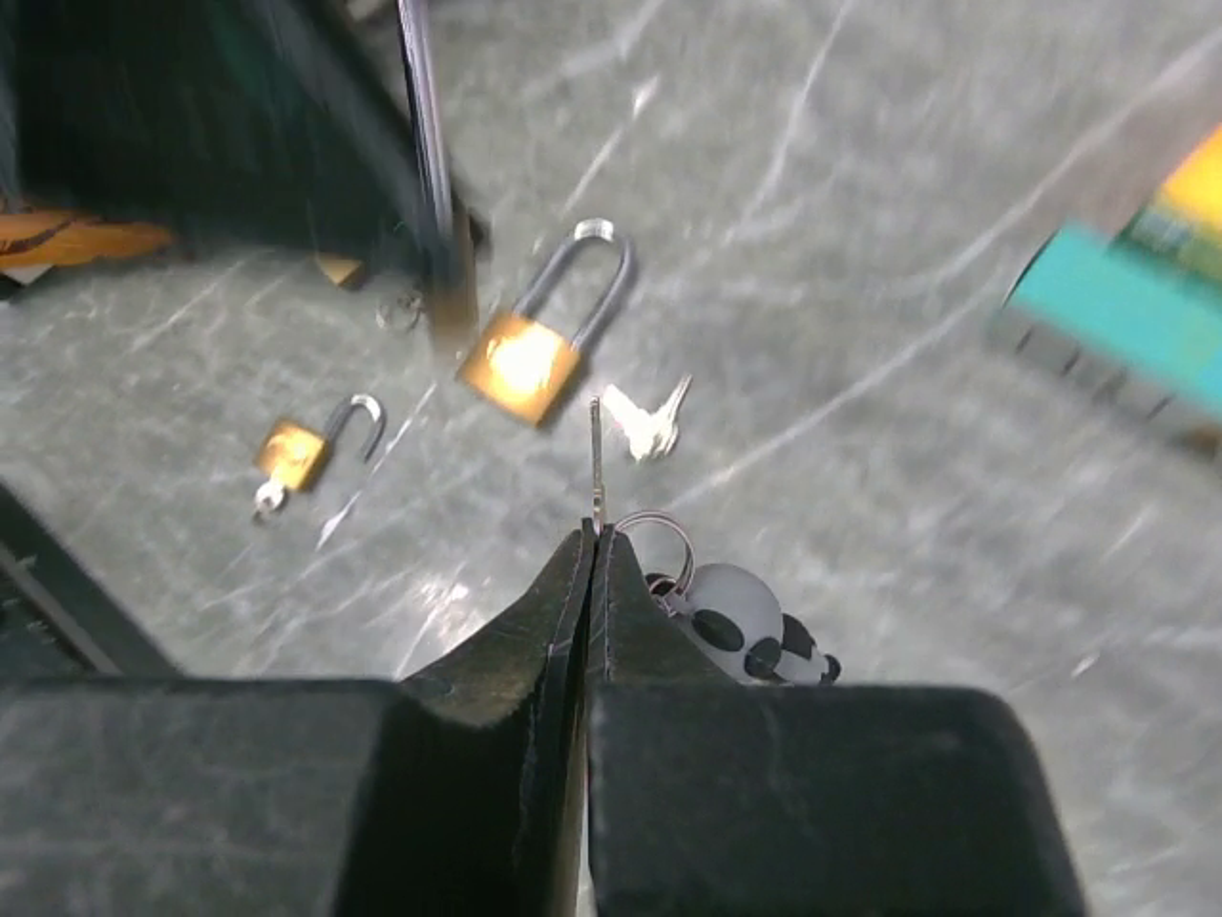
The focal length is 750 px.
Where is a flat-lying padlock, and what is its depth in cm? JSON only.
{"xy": [294, 453], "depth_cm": 41.7}
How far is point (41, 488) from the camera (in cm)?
47.0
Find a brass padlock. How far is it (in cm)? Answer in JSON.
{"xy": [524, 362], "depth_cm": 39.2}
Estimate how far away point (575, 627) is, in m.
0.096
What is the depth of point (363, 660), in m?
0.393
